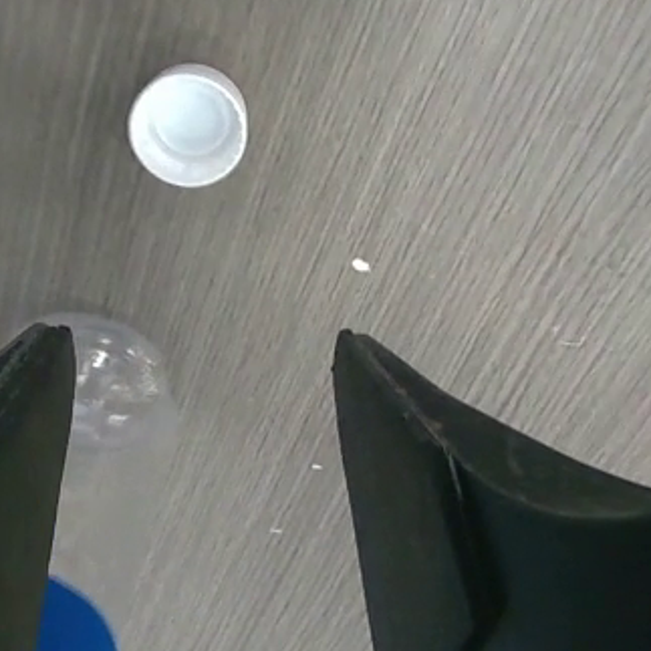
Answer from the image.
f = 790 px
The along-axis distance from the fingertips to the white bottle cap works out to seventy-six millimetres.
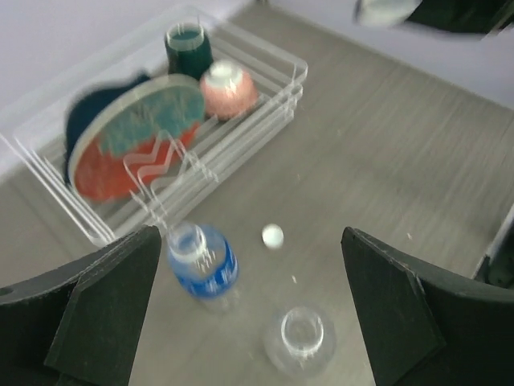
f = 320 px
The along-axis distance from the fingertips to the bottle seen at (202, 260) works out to fifty-five millimetres.
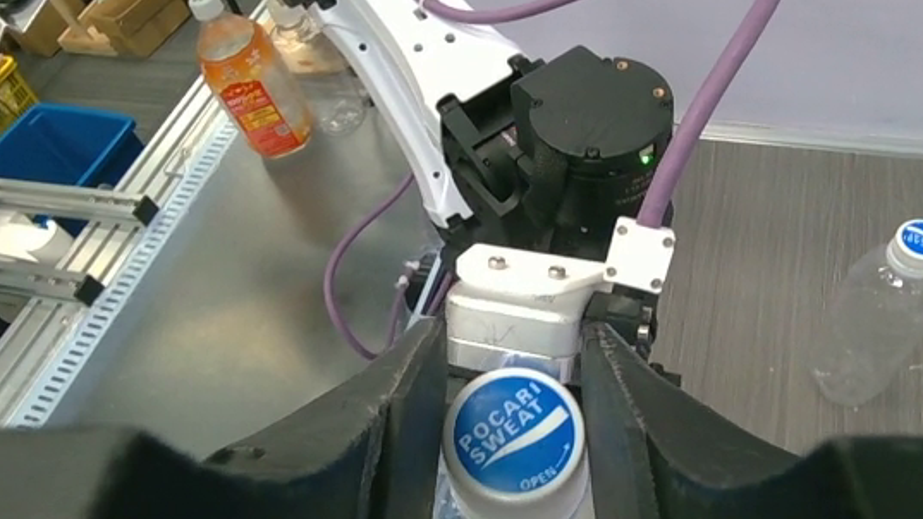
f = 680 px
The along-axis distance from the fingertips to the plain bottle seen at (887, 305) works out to one hundred seventy-five millimetres.
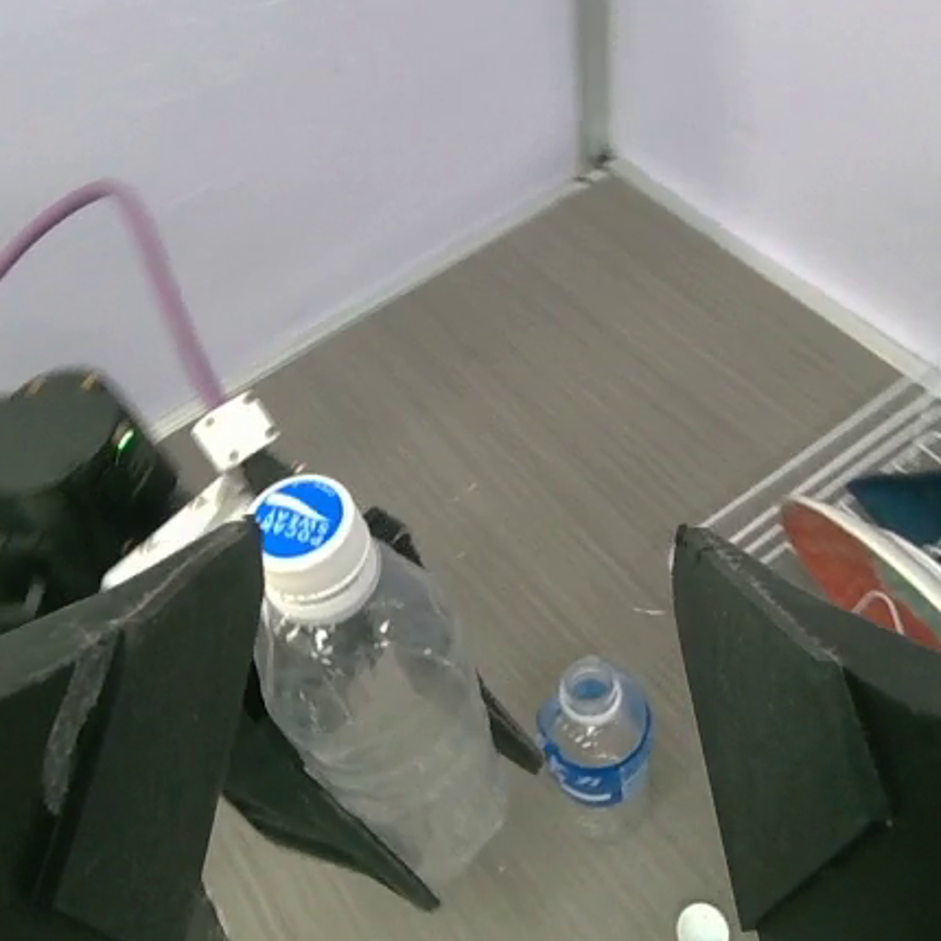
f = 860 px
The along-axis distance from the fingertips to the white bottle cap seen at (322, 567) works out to twenty-three millimetres.
